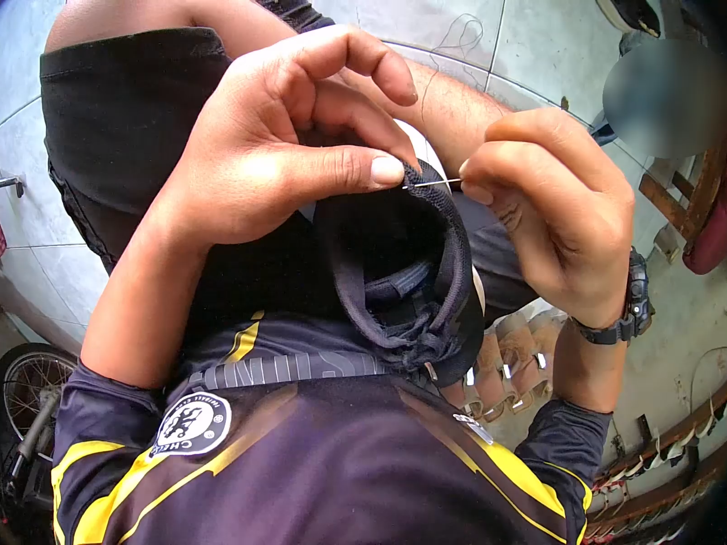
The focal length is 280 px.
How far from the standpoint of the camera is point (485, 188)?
0.410 feet

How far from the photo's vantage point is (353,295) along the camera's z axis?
0.598ft

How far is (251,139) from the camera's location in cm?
9.4

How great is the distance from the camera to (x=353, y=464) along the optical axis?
127 millimetres

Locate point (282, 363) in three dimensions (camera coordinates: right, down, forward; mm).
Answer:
(-62, 72, 204)

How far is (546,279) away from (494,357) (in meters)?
0.605

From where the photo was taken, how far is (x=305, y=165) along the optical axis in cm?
10.5

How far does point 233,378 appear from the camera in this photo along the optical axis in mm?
193

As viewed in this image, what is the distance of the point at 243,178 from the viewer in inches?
3.76

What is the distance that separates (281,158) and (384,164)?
0.049 m

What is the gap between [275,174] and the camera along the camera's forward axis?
9.6 centimetres

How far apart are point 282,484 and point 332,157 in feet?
0.528

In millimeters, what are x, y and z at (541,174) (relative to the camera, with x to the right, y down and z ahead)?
(69, -37, 87)

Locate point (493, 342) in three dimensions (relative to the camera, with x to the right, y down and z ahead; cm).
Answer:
(34.1, 18.4, 66.3)

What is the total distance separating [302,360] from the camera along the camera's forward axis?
0.210 m
